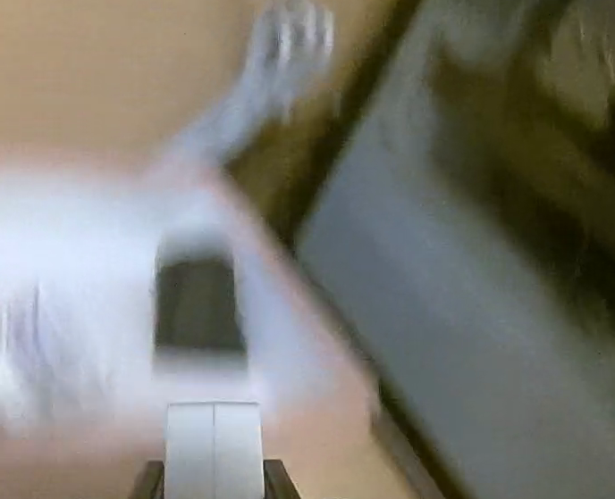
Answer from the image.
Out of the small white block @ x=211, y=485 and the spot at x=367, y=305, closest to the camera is the small white block @ x=211, y=485.
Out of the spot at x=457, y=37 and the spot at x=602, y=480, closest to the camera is the spot at x=602, y=480.
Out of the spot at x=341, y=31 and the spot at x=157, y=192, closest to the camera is the spot at x=157, y=192.
